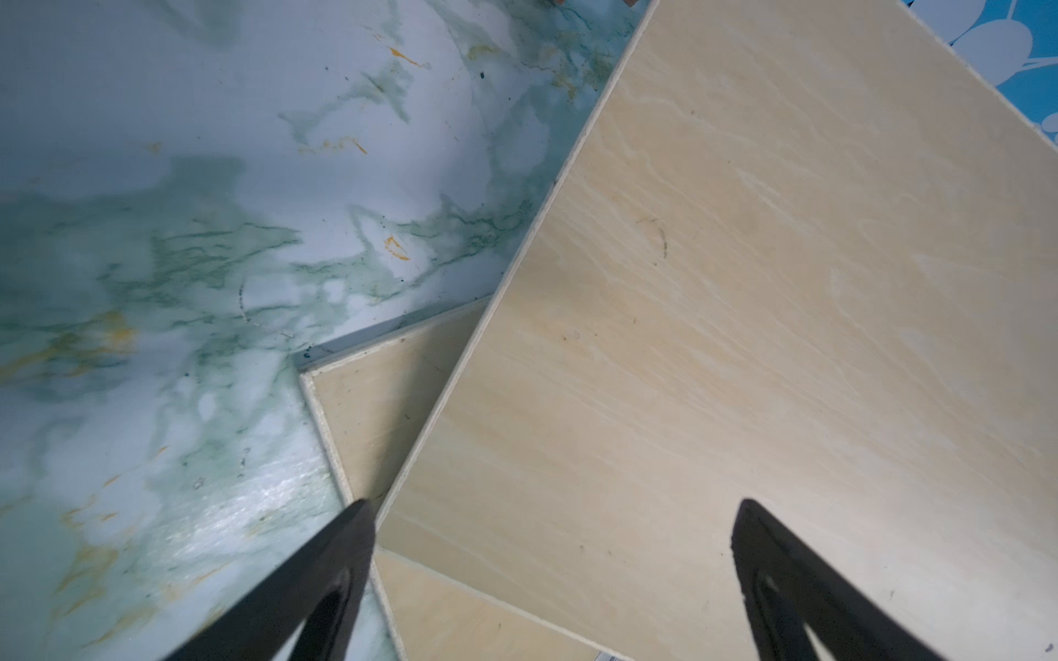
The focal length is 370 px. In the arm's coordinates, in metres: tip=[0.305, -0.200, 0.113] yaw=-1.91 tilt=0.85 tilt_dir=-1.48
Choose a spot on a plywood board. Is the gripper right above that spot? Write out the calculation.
Plywood board: pixel (773, 315)
Spot straight below the gripper: (391, 412)
Error right in the image ≈ 0.147 m
Error up in the image ≈ 0.034 m
Image right, in the arm's axes = (cos(yaw), sin(yaw)) = (cos(-1.91), sin(-1.91)) = (-0.333, -0.943)
Image up, in the arm's axes = (-sin(yaw), cos(yaw)) = (0.943, -0.333)
Move = error right · image right + error up · image up = 0.147 · (-0.333, -0.943) + 0.034 · (0.943, -0.333) = (-0.017, -0.150) m
Goal = tip + move = (0.305, -0.200) + (-0.017, -0.150) = (0.288, -0.350) m
Length of the move = √((-0.017)² + (-0.150)²) = 0.151 m
Lined up (within 0.02 m)? 0.151 ≥ 0.02, so no
